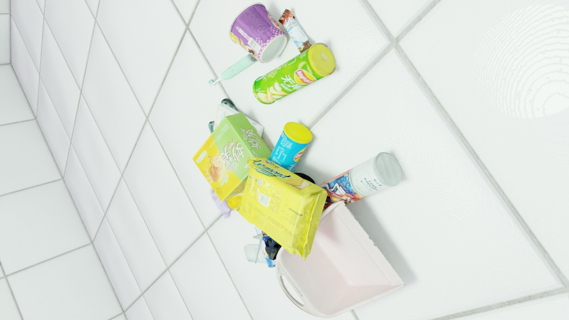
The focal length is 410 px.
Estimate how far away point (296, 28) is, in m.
0.89
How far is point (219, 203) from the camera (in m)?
1.30
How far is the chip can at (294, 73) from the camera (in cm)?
91.7
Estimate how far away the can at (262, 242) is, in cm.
116.8
